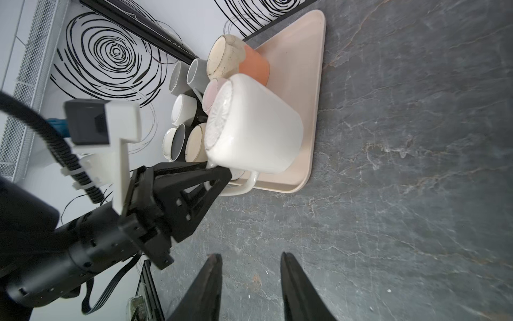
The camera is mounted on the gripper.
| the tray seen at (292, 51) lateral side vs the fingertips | Right |
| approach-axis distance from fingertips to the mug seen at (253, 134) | 0.097 metres |
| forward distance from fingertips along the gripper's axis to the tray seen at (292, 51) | 0.292 metres |
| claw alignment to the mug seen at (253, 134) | 0.005 metres to the right, 0.032 metres up |
